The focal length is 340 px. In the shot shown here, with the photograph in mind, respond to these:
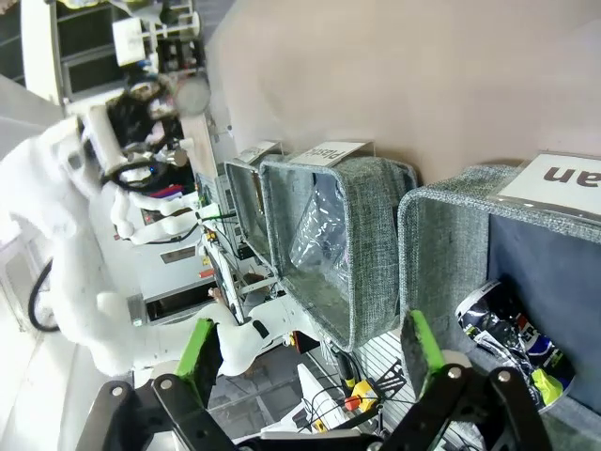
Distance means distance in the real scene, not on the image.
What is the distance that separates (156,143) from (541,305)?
52.4 centimetres

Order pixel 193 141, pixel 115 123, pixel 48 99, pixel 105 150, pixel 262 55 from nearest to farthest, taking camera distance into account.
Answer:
pixel 105 150
pixel 115 123
pixel 262 55
pixel 193 141
pixel 48 99

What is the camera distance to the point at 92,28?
4.15m

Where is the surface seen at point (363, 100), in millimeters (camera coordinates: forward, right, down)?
(403, 79, -166)

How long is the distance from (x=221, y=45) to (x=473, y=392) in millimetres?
987

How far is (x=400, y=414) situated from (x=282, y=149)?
0.76 m

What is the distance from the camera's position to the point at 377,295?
1.199ft

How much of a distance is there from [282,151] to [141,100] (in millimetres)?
326

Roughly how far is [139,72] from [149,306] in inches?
152.04

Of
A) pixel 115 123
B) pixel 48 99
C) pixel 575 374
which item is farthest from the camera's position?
pixel 48 99

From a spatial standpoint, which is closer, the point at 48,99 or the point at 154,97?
the point at 154,97

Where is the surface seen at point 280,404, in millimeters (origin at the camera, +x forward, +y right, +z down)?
(4185, -277, 2323)

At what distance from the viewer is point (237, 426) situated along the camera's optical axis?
380.5 cm

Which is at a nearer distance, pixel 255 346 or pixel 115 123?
pixel 115 123

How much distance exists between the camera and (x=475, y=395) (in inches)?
3.51

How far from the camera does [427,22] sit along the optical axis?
269mm

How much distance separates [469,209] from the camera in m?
0.29

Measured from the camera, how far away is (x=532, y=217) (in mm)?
163

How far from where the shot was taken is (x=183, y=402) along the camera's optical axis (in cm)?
8.5

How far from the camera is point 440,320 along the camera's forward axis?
0.34 metres

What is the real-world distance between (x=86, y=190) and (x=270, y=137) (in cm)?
41.4

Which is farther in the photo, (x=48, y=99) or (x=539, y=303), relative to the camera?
(x=48, y=99)

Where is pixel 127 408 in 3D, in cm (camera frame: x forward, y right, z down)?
(8.2, -5.1, 5.2)
